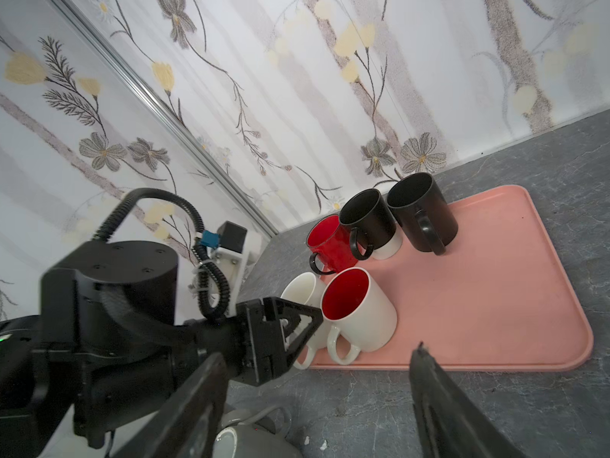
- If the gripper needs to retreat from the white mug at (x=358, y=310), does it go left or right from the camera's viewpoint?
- Left.
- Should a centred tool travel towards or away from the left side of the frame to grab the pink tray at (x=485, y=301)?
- Away from.
